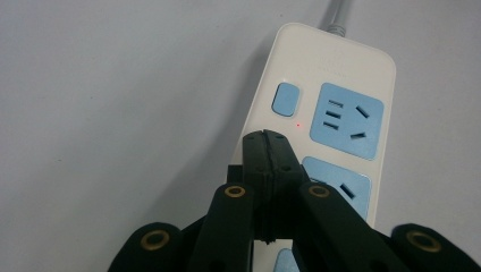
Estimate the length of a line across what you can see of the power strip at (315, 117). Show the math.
Real span ≈ 7.0 cm
Opposite edges: (255, 96), (386, 142)
Span in the image = √((386 − 255)² + (142 − 96)²) = 139 px
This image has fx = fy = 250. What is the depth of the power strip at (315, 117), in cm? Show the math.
Distance from the camera = focal length × real span / span in the image = 250 × 7.0 / 139 = 12.6 cm
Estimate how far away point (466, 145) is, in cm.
15.9
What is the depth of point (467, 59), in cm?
17.9
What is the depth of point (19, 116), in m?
0.142
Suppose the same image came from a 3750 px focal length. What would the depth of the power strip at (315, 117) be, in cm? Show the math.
Distance from the camera = focal length × real span / span in the image = 3750 × 7.0 / 139 = 188.8 cm
